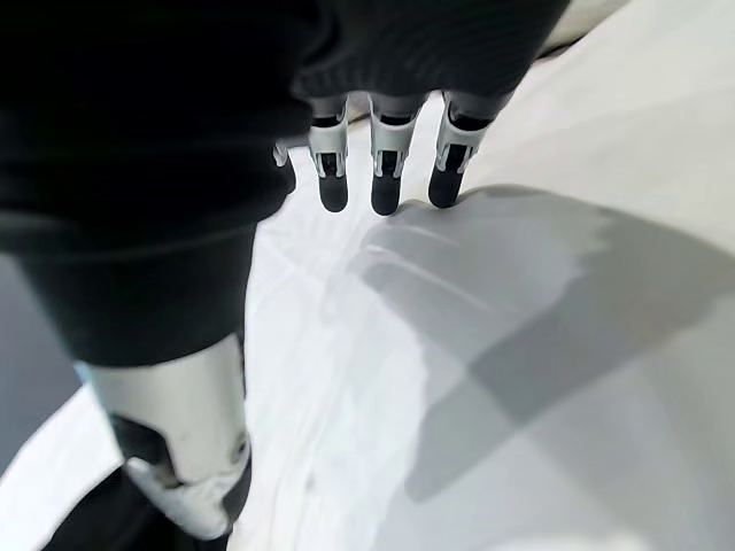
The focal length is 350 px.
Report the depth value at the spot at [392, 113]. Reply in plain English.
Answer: Roughly 13.3 cm.
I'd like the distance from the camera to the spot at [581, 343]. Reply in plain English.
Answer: I'd say 13.3 cm.
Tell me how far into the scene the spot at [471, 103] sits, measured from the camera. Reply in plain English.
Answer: I'd estimate 11.7 cm.
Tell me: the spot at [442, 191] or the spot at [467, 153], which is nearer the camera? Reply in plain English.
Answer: The spot at [467, 153], it seems.
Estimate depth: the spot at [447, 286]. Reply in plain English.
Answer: Looks like 18.0 cm.
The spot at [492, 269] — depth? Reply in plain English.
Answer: Looks like 17.2 cm.
